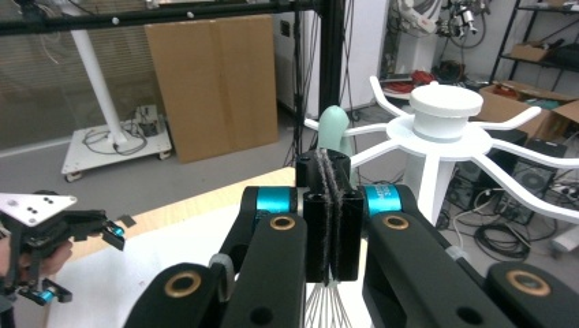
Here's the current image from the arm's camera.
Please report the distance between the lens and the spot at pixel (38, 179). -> About 1.91 m.
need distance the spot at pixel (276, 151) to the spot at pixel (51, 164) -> About 1.58 m.
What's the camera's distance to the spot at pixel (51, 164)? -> About 2.06 m.
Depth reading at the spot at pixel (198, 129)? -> About 1.97 m.
